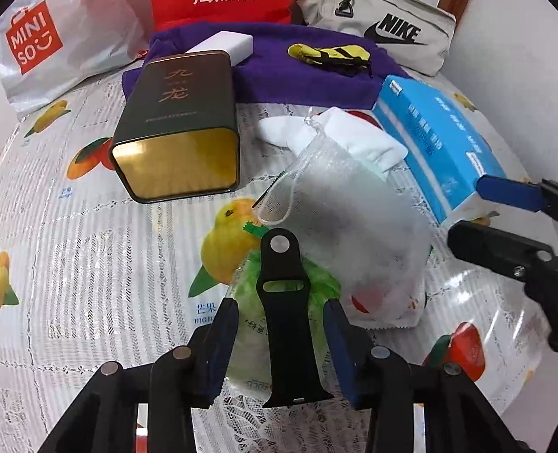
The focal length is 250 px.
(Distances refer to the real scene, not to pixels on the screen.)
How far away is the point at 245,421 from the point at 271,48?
43.4 centimetres

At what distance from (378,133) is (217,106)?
130 mm

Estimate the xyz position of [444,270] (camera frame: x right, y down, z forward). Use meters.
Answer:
(0.133, 0.033, 0.168)

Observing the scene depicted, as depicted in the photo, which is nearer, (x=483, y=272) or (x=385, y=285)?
(x=385, y=285)

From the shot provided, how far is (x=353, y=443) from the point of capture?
10.3cm

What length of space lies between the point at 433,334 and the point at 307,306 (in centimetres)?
10.7

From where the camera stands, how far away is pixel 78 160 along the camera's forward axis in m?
0.179

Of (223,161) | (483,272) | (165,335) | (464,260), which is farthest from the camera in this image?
(483,272)

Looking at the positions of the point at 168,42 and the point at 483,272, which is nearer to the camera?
the point at 483,272

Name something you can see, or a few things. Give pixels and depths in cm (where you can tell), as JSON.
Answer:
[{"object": "purple towel", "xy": [285, 81], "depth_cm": 21.9}, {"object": "yellow-black pouch", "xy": [329, 54], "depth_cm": 26.4}, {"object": "white mesh drawstring bag", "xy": [349, 219]}, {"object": "black watch strap", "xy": [285, 316], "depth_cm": 11.4}, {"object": "Miniso bag", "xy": [52, 40]}, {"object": "Nike pouch", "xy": [390, 28]}]

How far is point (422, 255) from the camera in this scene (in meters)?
0.152

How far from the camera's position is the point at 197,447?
0.093 meters

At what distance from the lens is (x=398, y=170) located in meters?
0.218

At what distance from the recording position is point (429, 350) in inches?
5.35

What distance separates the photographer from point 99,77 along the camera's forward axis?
258 millimetres

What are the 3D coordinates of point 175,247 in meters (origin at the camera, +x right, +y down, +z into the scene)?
(-0.068, 0.013, 0.154)

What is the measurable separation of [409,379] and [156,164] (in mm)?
164

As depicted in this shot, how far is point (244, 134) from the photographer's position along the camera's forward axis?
211mm
